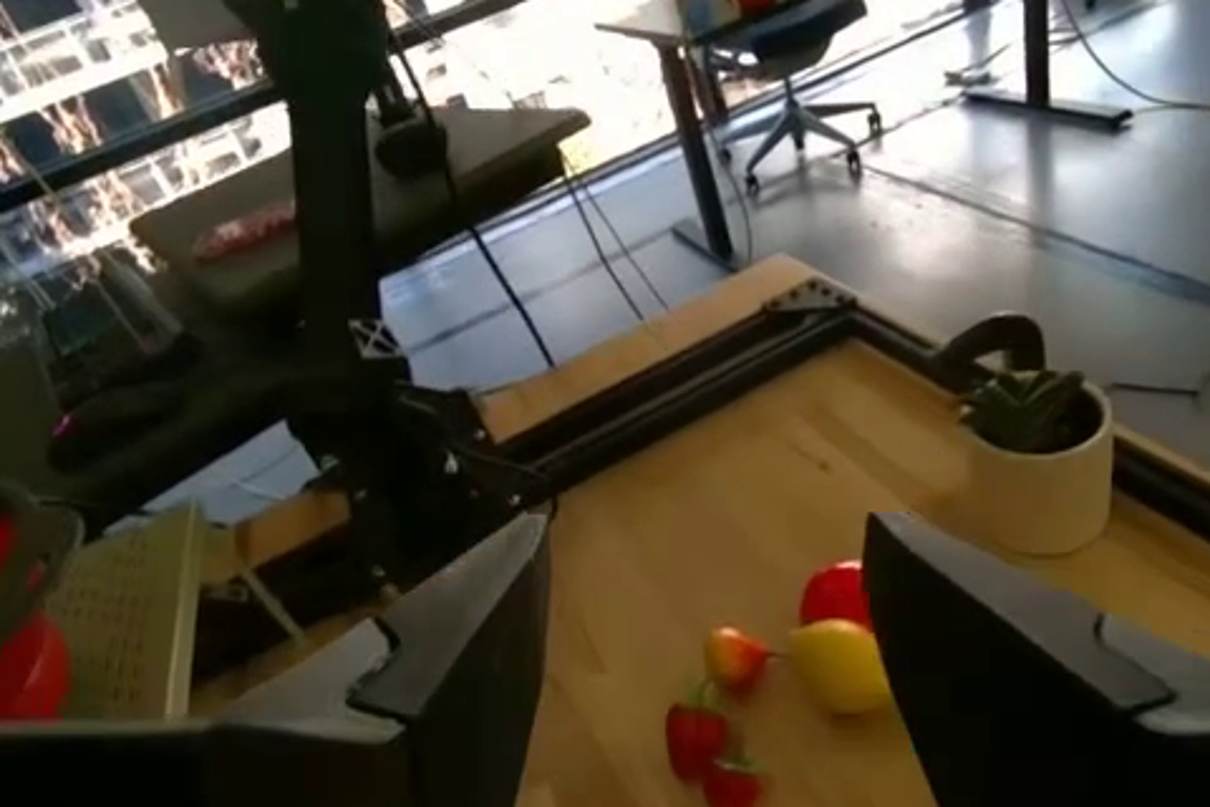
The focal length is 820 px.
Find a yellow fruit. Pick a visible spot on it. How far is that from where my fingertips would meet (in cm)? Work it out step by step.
Where the fingertips would meet: at (722, 540), depth ≈ 10.9 cm
Yellow fruit: at (838, 667), depth ≈ 39.9 cm
Ahead = object depth − fingertip depth = 39.9 − 10.9 = 29.0 cm
Right of the fingertips ≈ 8.5 cm
Down from the fingertips ≈ 11.2 cm
Total distance = √(ahead² + right² + down²) = √(29.0² + 8.5² + 11.2²) = 32.2 cm
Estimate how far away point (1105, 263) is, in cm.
212.0
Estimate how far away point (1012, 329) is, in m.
0.570
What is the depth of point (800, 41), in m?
2.764
